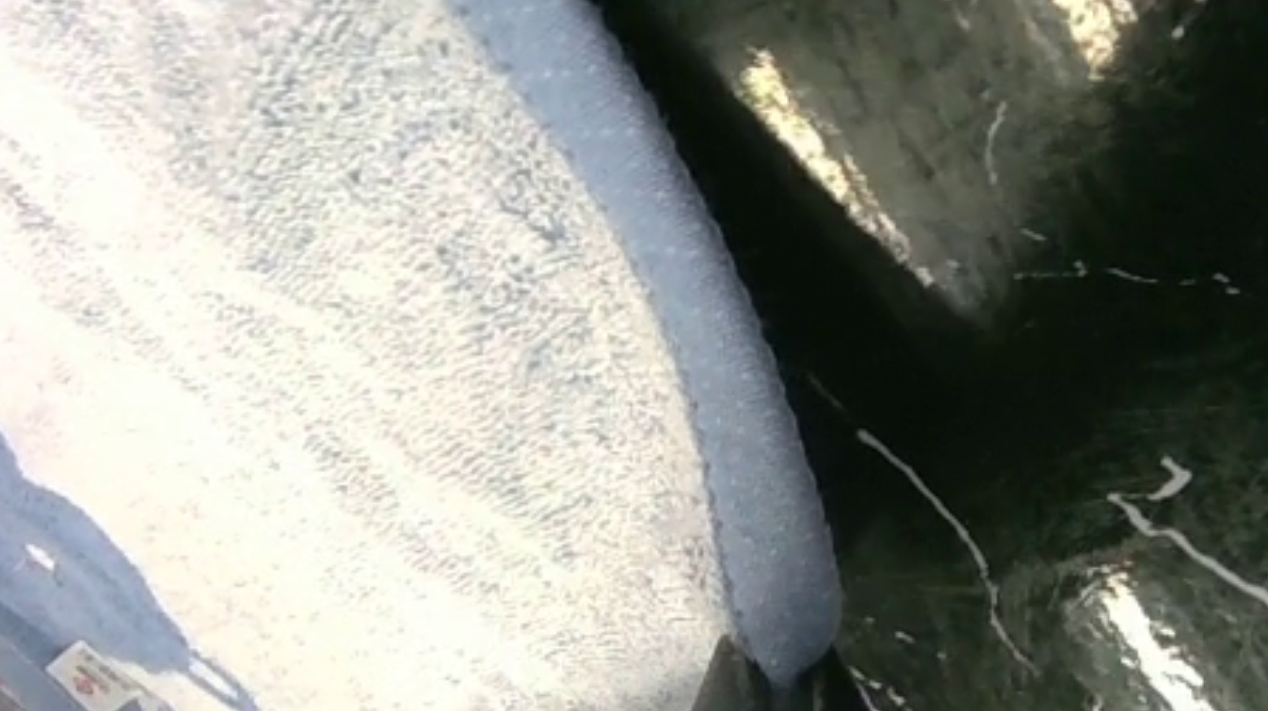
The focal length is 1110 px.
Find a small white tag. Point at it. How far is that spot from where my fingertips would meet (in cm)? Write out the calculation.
Where the fingertips would meet: at (785, 664), depth ≈ 14.9 cm
Small white tag: at (83, 670), depth ≈ 37.9 cm
Ahead = object depth - fingertip depth = 37.9 - 14.9 = 23.0 cm
Right of the fingertips ≈ -24.6 cm
Down from the fingertips ≈ 3.3 cm
Distance = sqrt(ahead^2 + right^2 + down^2) = sqrt(23.0^2 + (-24.6)^2 + 3.3^2) = 33.8 cm
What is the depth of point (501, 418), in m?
0.166
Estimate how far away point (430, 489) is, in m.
0.189
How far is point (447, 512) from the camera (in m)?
0.191
